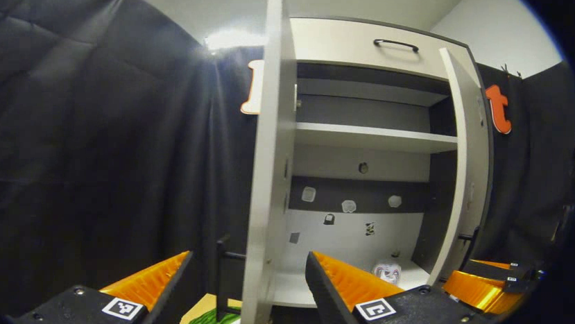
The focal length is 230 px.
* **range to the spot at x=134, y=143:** 550 mm
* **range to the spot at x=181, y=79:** 756 mm
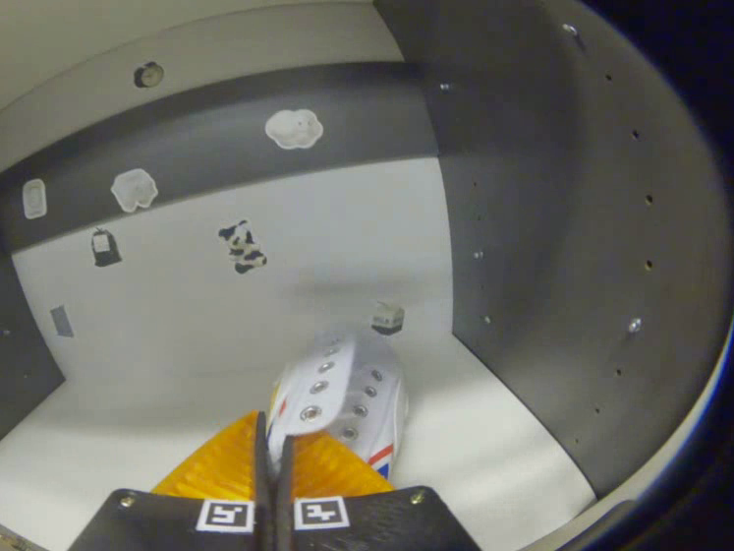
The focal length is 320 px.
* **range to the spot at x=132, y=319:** 253 mm
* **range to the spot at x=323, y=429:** 123 mm
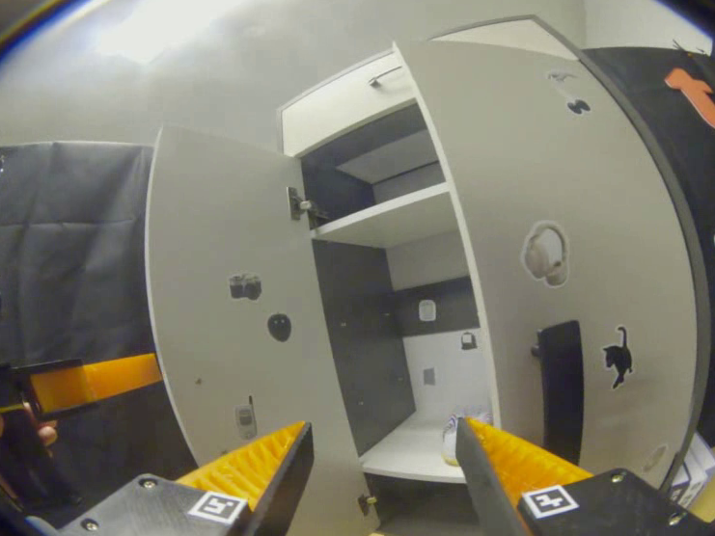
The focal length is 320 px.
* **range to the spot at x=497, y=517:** 60 mm
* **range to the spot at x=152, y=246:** 269 mm
